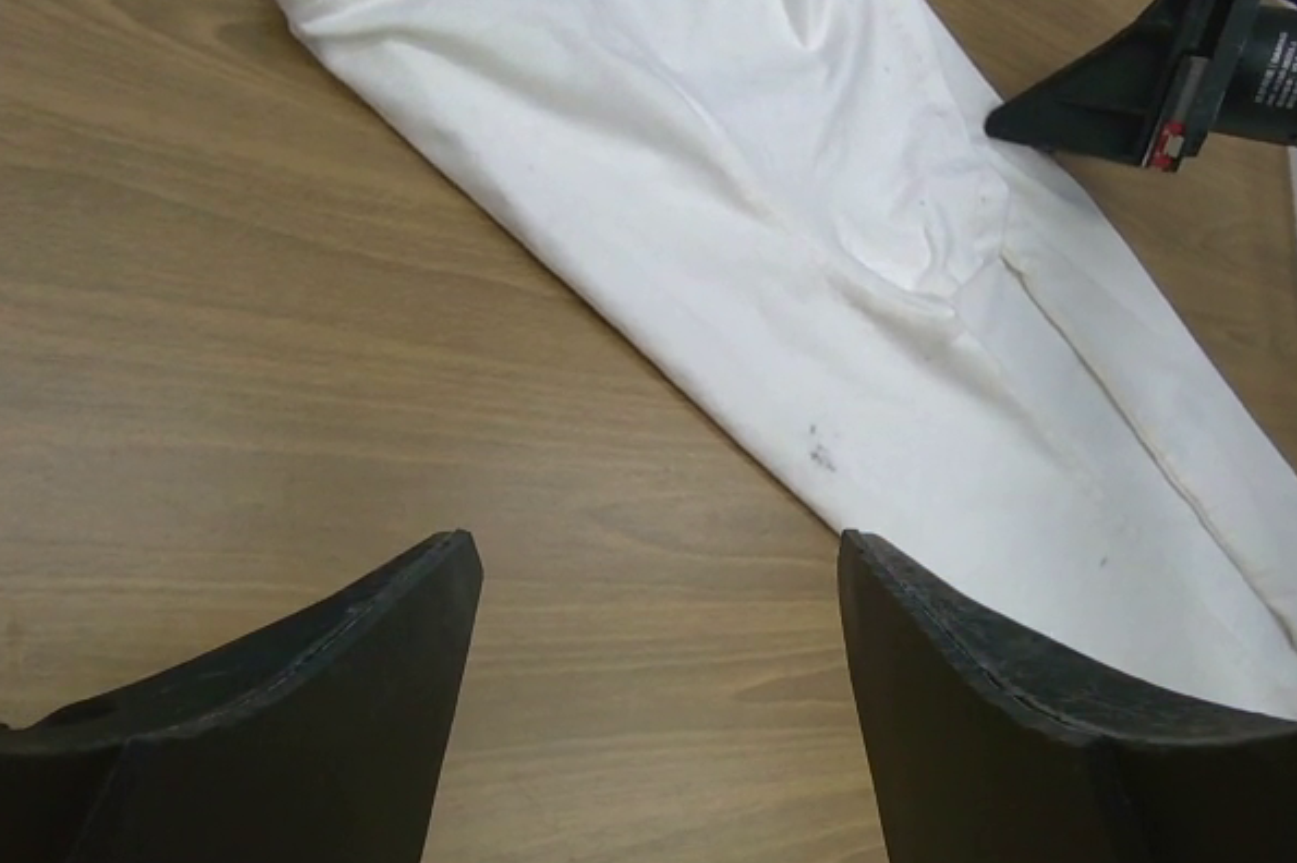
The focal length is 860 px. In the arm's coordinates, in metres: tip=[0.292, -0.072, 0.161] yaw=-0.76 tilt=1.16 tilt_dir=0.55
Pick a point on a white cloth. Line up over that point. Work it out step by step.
White cloth: pixel (716, 116)
Spot straight below the gripper: (435, 583)
Gap right in the image ≈ 0.100 m
Gap up in the image ≈ 0.192 m
Image right, in the arm's axes = (cos(yaw), sin(yaw)) = (cos(-0.76), sin(-0.76)) = (0.725, -0.689)
Image up, in the arm's axes = (-sin(yaw), cos(yaw)) = (0.689, 0.725)
Move = gap right × image right + gap up × image up = 0.100 × (0.725, -0.689) + 0.192 × (0.689, 0.725) = (0.205, 0.070) m
Goal = tip + move = (0.292, -0.072) + (0.205, 0.070) = (0.497, -0.002) m
Length of the move = √(0.205² + 0.070²) = 0.217 m
Already lined up (within 0.02 m)? 0.217 ≥ 0.02, so no
